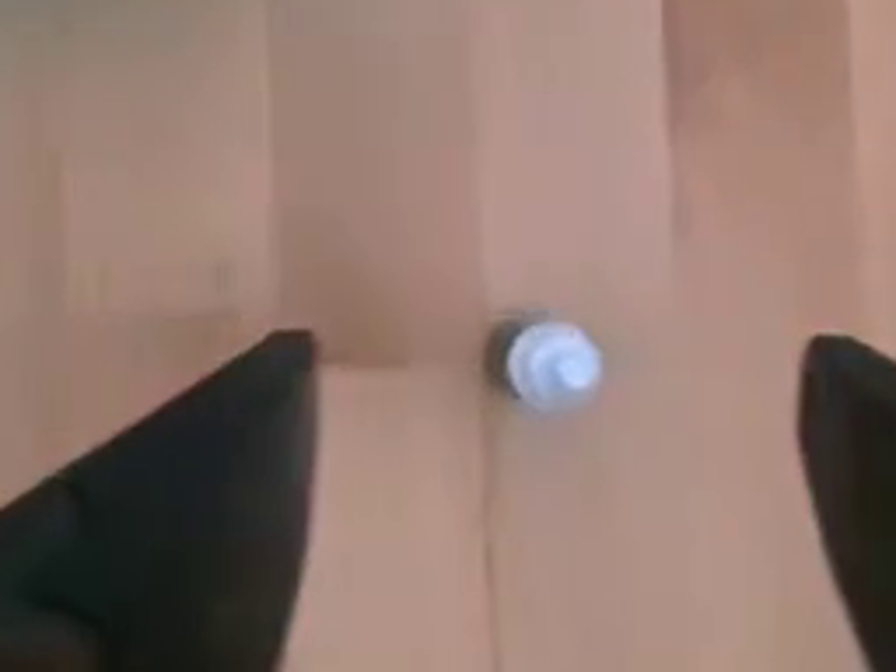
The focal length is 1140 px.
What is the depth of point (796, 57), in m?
0.277
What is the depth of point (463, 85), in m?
0.265
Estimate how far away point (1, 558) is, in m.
0.065
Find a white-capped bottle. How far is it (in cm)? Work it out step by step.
Location: (547, 358)
Edge pixels: (532, 407), (554, 319)
Size in pixels = sqrt((554 - 532)**2 + (407 - 319)**2) = 91 px
Actual size ~ 1.9 cm
Distance from the camera = focal length * actual size / size in pixels = 1140 * 1.9 / 91 = 23.8 cm
